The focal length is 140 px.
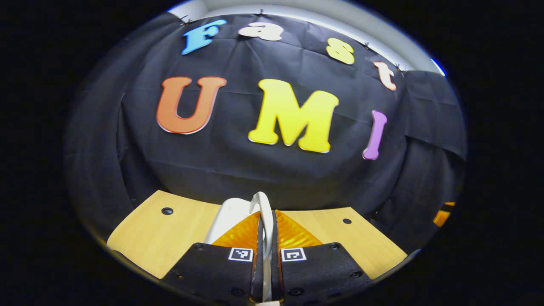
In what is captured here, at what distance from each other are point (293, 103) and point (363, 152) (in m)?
0.454

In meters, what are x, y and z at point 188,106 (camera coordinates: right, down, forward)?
(-0.322, -0.215, 0.424)

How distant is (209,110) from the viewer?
0.446 meters

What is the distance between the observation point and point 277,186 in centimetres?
55.7

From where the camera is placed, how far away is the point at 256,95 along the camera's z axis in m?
0.466

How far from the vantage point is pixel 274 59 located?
0.436m

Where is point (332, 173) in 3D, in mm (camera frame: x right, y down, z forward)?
(289, 102, 583)

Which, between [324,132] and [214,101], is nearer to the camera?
[214,101]

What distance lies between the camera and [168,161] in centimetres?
45.3

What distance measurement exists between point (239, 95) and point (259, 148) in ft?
0.807

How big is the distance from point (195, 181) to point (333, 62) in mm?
915

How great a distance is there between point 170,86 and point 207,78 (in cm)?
17.8

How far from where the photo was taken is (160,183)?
0.463 metres

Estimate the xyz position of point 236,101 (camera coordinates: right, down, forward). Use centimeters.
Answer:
(-13.1, -22.4, 45.7)

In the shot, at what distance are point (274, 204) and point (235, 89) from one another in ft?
1.892

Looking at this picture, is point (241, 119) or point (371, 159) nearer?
point (241, 119)

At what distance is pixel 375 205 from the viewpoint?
0.710 metres

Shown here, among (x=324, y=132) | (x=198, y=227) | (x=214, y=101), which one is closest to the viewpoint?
(x=198, y=227)

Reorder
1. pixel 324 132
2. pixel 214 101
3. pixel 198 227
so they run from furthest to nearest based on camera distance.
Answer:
pixel 324 132, pixel 214 101, pixel 198 227

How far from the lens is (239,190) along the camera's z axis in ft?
1.762

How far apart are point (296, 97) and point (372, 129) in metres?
0.455

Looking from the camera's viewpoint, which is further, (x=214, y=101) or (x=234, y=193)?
(x=234, y=193)

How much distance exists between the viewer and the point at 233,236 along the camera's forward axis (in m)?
0.079
